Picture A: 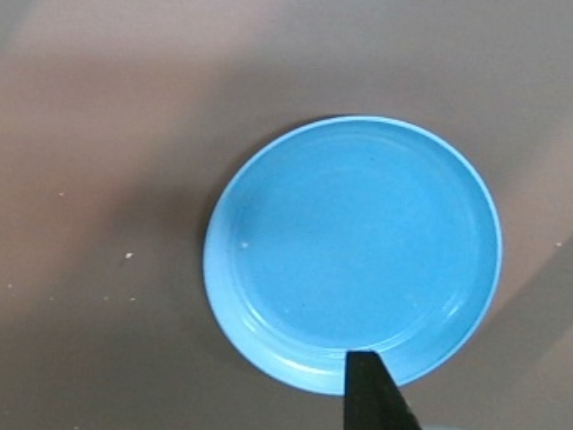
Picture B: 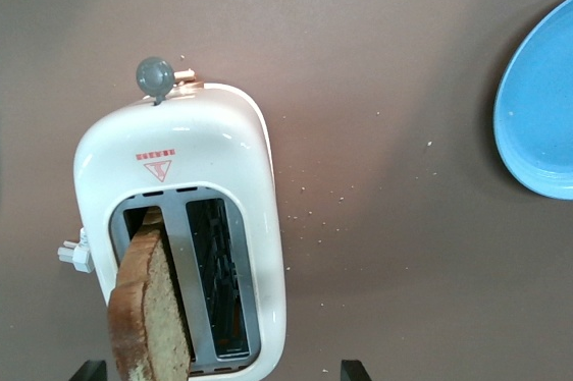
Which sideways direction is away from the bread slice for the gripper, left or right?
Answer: right
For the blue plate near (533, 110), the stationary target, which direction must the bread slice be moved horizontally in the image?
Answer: right
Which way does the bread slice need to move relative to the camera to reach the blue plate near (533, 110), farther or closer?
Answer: farther
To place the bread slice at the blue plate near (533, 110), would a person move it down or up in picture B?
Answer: up
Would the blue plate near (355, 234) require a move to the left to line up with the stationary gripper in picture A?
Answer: yes
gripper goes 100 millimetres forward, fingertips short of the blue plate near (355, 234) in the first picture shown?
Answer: yes
